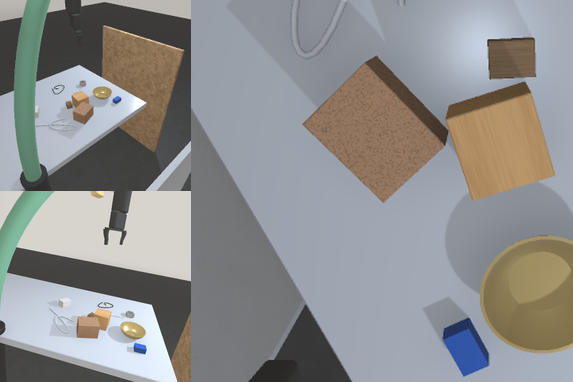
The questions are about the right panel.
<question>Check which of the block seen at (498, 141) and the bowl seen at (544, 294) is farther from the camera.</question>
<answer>The bowl.</answer>
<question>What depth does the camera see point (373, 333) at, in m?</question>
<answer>~0.567 m.</answer>
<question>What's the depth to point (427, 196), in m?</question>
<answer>~0.523 m.</answer>
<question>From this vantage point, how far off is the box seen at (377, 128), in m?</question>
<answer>~0.456 m.</answer>
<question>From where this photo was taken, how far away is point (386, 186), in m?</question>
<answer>~0.467 m.</answer>
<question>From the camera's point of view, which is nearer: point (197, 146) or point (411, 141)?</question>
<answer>Point (411, 141).</answer>
